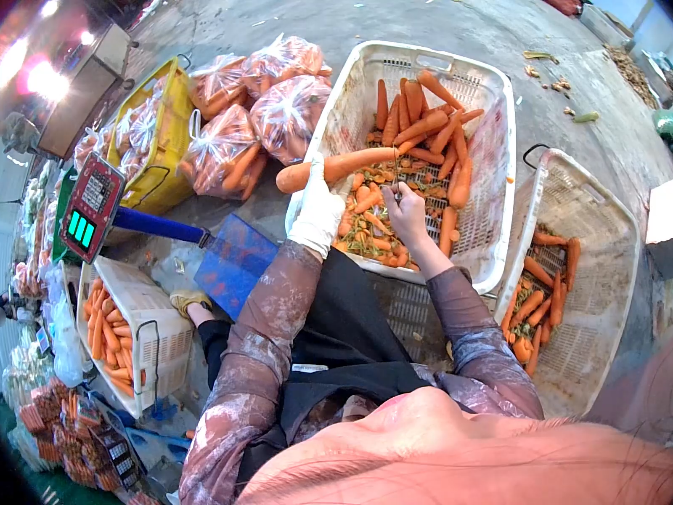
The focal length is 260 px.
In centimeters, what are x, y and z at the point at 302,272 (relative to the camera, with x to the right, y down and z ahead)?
(-4.8, 2.8, 36.3)

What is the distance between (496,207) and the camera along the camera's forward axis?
0.51 meters

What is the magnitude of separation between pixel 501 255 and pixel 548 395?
564 millimetres

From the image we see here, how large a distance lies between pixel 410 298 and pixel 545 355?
57.1cm

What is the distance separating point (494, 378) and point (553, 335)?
0.73 metres

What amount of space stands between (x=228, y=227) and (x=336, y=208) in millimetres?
616

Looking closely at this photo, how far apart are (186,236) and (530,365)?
4.273ft

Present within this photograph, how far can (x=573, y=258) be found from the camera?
64.8 centimetres

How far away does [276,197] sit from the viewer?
94.4 centimetres

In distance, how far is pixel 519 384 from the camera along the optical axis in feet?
0.69

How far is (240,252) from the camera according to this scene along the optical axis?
2.811 ft

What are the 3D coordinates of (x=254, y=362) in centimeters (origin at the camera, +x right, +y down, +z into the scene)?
(-10.4, 13.6, 29.2)

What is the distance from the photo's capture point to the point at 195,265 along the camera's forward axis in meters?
0.99

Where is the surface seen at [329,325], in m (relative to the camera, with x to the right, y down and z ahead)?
(-0.012, 0.118, 0.407)

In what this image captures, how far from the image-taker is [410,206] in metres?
0.43

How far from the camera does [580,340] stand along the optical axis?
1.677 feet

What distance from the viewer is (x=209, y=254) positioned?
88.3 cm

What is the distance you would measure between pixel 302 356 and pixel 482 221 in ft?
1.78
